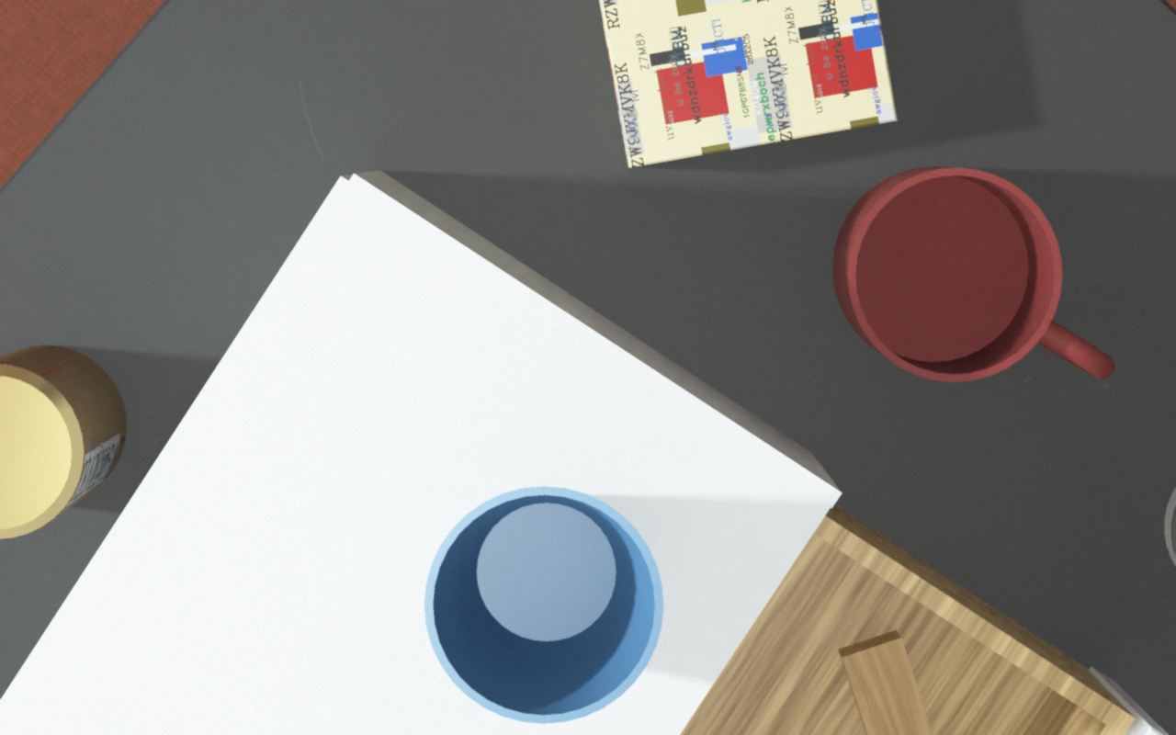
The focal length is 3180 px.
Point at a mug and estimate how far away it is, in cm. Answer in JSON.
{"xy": [955, 276], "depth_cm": 130.3}
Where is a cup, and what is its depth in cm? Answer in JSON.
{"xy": [544, 604], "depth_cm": 115.6}
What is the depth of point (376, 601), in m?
1.16
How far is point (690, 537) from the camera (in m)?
1.16
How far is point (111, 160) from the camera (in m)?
1.30
